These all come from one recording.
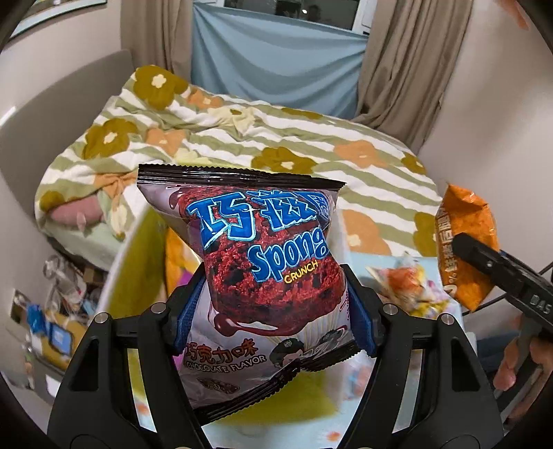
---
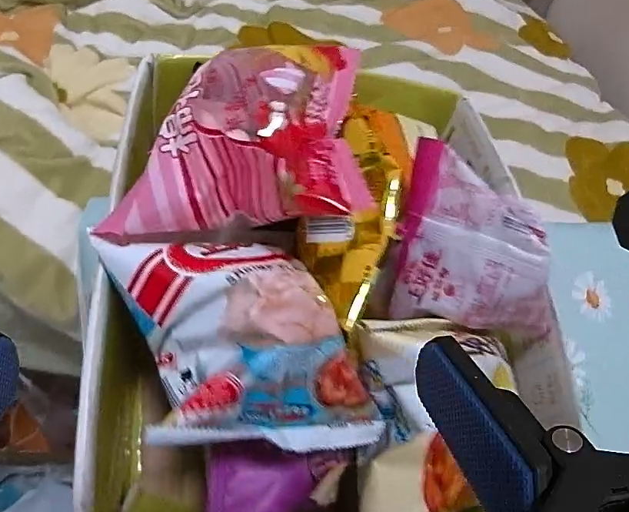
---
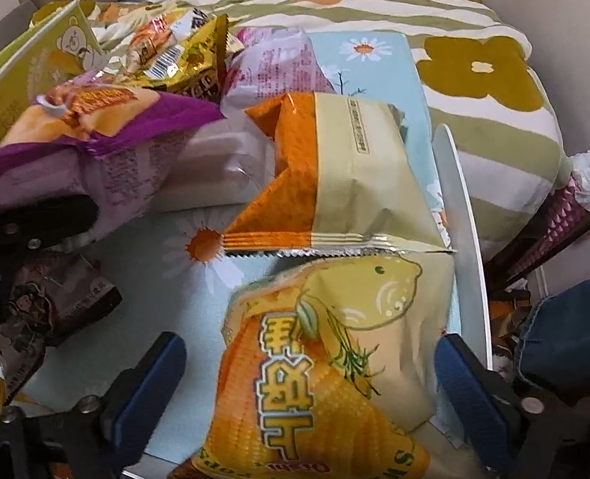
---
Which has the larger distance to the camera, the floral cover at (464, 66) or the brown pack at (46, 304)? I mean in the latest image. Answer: The floral cover.
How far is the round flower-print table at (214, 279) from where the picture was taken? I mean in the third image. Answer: 17.5 cm.
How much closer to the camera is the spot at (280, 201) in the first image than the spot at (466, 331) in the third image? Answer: 2.0 cm.
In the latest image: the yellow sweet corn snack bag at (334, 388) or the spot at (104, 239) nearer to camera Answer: The yellow sweet corn snack bag at (334, 388).
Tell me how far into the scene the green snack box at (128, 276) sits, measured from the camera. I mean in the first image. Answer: 19.4 cm.
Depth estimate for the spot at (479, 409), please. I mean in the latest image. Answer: 6.8 cm.
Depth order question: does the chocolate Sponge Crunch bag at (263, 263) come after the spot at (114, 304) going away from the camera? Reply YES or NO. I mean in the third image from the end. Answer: NO.
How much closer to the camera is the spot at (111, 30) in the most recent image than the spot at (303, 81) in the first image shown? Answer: 43.4 cm.
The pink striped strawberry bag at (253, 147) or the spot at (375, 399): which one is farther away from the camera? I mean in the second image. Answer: The spot at (375, 399).
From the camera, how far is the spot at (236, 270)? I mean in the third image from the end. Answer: 8.1 cm.
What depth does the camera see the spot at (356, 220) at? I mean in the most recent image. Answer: 13.5 cm.
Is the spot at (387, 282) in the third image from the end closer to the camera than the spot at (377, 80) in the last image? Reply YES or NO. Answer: NO.
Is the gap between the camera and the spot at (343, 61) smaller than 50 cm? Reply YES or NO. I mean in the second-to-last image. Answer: YES.
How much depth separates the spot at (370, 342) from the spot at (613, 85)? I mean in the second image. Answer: 91.1 cm.
